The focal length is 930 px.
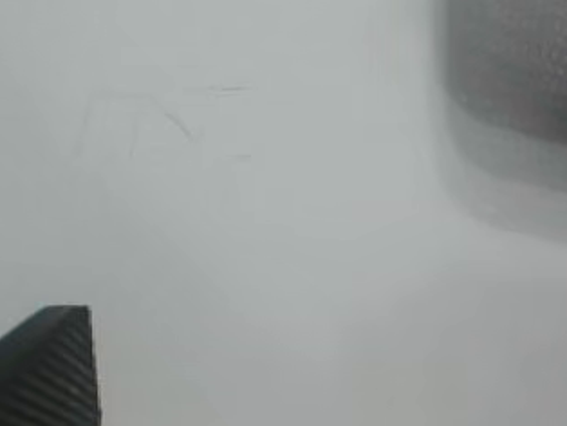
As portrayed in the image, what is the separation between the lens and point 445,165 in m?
0.43

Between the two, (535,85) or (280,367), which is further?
(535,85)

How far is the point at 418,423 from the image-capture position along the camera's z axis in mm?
362

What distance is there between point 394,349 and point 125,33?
21.7cm

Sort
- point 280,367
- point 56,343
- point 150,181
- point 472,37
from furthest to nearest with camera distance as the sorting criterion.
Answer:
point 472,37
point 150,181
point 280,367
point 56,343

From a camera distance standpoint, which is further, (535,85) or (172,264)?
(535,85)

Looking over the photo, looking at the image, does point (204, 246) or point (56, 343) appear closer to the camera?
point (56, 343)

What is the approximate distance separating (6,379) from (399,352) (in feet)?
0.96

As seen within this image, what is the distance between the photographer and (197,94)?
45.6 centimetres

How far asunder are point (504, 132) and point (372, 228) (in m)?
0.09

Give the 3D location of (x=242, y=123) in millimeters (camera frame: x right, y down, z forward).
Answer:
(-19, -43, 446)

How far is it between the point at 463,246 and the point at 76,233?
167 millimetres

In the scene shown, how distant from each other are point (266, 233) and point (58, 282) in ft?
0.29

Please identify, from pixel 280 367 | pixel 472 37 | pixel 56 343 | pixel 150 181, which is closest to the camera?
pixel 56 343

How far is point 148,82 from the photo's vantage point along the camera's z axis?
1.511 ft

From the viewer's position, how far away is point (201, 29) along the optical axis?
48.1cm

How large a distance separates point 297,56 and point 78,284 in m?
0.16

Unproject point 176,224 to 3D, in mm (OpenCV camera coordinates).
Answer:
(-47, 5, 414)

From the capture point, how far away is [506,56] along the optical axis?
1.548 feet

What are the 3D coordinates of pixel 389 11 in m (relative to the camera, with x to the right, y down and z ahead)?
(0.056, -0.108, 0.490)

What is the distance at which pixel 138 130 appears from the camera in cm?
44.4

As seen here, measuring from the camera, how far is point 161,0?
0.49 m

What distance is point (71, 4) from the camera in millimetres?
490
